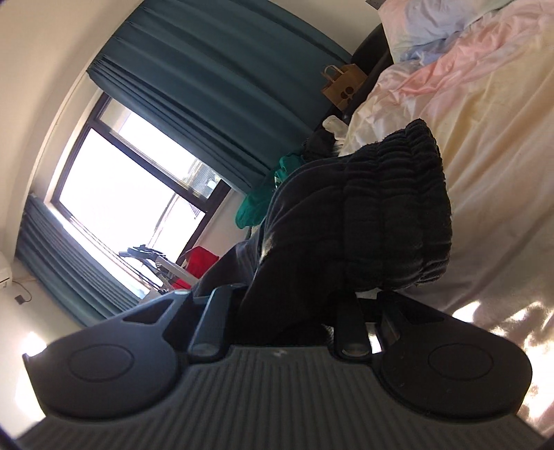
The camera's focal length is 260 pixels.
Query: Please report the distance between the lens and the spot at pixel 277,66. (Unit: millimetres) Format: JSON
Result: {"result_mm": 1594}
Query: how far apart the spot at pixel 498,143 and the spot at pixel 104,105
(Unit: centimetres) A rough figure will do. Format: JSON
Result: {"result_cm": 246}
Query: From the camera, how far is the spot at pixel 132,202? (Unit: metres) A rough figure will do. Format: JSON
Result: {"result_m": 1.89}
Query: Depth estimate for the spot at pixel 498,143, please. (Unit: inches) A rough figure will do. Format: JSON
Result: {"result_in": 7}
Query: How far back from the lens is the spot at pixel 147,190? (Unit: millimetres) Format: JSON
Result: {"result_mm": 1881}
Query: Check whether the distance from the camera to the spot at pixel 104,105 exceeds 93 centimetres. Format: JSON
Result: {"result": true}
